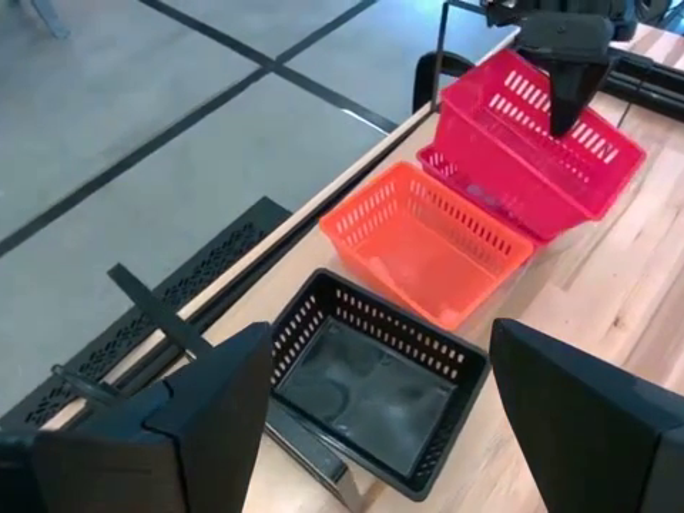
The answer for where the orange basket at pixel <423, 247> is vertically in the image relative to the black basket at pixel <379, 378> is up.
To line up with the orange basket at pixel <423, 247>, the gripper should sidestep right.
